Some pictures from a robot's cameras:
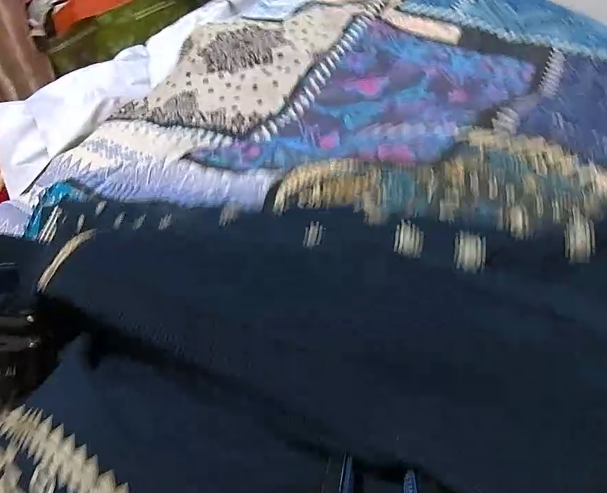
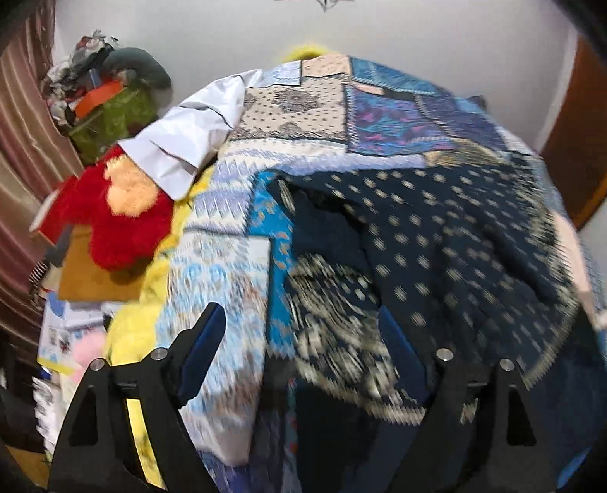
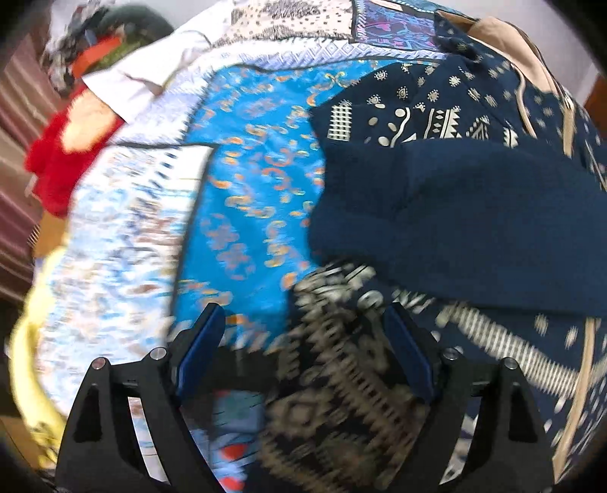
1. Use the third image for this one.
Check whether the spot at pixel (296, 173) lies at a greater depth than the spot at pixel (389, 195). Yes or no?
yes
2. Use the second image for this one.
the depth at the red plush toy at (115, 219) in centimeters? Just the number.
29.6
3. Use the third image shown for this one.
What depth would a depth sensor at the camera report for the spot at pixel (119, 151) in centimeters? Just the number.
13.9
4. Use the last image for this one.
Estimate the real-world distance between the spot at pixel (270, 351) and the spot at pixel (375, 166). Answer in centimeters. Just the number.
13.1
